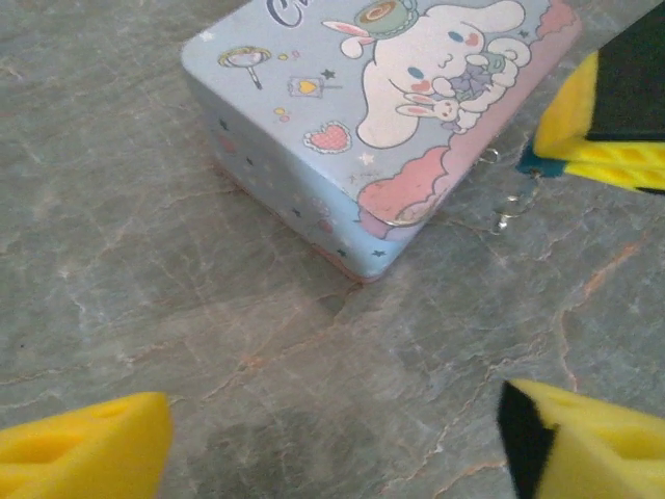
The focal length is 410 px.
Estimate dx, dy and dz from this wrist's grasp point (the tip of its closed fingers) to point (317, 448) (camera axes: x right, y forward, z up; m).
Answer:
(-0.006, 0.093, -0.056)

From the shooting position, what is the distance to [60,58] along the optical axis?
0.26 meters

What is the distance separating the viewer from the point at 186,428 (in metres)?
0.18

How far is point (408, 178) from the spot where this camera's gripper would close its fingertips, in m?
0.10

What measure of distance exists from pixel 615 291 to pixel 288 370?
192mm

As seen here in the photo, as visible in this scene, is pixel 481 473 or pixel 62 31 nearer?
pixel 481 473

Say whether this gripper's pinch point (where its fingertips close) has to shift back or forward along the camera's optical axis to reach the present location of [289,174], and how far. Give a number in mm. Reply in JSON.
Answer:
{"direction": "forward", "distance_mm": 83}

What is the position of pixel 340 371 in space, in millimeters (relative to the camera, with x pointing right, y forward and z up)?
(6, 202, -60)

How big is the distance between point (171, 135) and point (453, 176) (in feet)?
0.56

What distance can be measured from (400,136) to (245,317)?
11.5 cm

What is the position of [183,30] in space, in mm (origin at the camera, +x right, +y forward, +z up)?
(-101, 283, 153)

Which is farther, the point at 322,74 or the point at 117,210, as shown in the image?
the point at 117,210

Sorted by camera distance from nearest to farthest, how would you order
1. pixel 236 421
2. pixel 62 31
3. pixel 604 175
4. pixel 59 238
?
pixel 604 175
pixel 236 421
pixel 59 238
pixel 62 31

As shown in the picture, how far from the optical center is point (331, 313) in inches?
8.38

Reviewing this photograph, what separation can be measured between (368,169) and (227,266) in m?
0.10

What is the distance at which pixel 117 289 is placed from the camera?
20.7 cm

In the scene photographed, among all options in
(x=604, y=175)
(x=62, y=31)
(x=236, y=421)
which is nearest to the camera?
(x=604, y=175)

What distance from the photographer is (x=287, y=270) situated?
0.22 meters

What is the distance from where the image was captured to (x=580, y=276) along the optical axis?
0.24 metres

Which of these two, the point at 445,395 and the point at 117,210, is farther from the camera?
the point at 117,210

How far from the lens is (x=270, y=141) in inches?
6.51

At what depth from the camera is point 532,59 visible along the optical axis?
19.7 centimetres

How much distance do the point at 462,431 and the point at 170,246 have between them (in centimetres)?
17.5

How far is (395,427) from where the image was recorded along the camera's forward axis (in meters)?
0.19

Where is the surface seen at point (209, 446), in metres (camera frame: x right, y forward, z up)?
(-0.053, 0.183, -0.088)

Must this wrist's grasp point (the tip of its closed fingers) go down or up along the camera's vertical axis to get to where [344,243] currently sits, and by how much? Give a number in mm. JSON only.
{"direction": "up", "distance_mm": 38}
